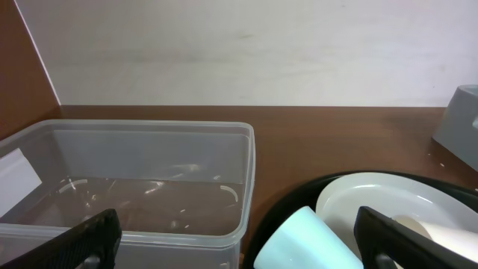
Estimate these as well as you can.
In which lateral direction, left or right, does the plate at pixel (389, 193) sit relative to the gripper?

right

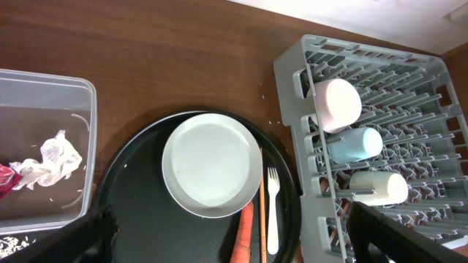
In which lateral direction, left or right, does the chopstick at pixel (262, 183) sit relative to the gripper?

right

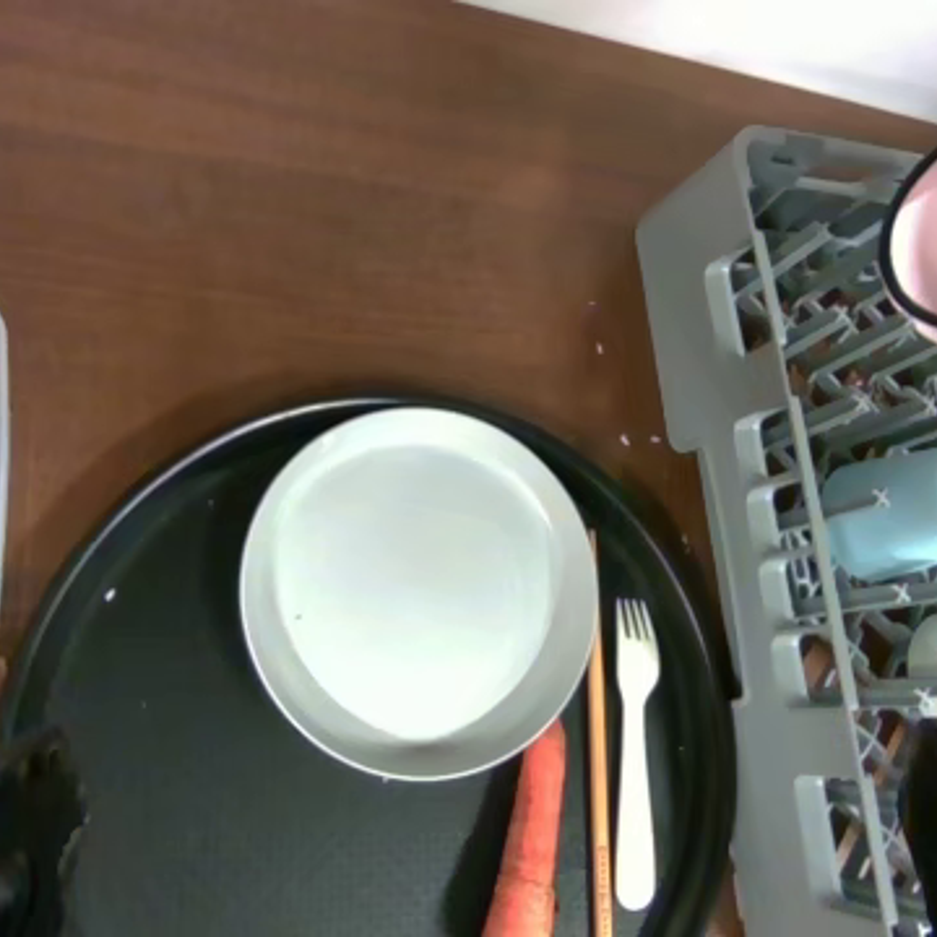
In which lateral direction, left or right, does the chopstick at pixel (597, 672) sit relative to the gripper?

right

